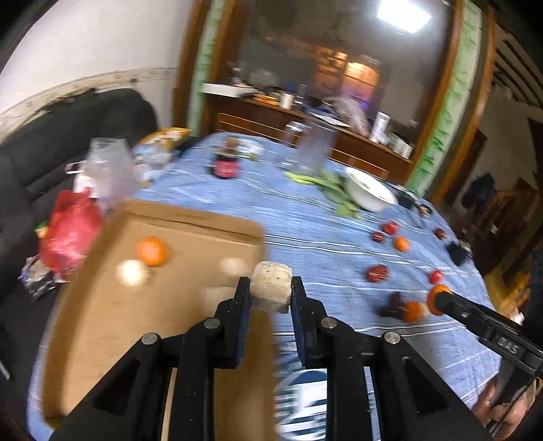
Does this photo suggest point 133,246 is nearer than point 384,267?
Yes

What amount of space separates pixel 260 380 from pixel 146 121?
1.288 meters

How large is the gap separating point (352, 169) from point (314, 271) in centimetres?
33.7

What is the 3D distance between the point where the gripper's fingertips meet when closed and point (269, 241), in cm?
18.6

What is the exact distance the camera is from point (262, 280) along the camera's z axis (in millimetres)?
111

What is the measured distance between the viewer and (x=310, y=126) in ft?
1.393

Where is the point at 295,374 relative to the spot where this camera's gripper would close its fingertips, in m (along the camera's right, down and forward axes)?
(0.025, 0.115, 0.045)

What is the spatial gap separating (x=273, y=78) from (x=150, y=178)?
0.904 meters

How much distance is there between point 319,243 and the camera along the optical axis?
0.338m

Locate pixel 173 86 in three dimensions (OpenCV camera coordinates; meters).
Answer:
(-0.746, -1.088, 1.199)

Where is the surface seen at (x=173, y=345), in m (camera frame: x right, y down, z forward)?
(-0.037, 0.045, 0.065)

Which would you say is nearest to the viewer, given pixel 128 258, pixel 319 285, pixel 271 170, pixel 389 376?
pixel 389 376

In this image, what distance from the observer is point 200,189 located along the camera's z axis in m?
0.350

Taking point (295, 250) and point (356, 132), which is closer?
point (295, 250)

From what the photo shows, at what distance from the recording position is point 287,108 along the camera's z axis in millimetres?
953

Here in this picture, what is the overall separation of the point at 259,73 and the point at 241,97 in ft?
0.973

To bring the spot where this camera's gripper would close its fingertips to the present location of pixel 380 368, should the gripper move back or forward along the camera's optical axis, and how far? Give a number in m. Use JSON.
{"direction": "back", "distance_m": 0.076}

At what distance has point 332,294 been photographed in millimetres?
266

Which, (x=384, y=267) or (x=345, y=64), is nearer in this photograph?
(x=384, y=267)

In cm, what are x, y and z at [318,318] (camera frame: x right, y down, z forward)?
(2.1, 3.9, 8.3)

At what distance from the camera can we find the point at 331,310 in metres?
0.245

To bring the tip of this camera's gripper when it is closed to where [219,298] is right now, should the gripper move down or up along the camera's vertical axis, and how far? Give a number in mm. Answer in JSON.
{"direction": "down", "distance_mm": 32}

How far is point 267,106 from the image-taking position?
92.8cm

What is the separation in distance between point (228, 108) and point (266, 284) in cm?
117.8

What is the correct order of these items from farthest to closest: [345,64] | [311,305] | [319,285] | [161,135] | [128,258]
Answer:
[161,135]
[345,64]
[319,285]
[128,258]
[311,305]

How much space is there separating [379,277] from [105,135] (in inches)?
46.64

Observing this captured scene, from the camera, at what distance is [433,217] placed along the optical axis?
1.970 feet
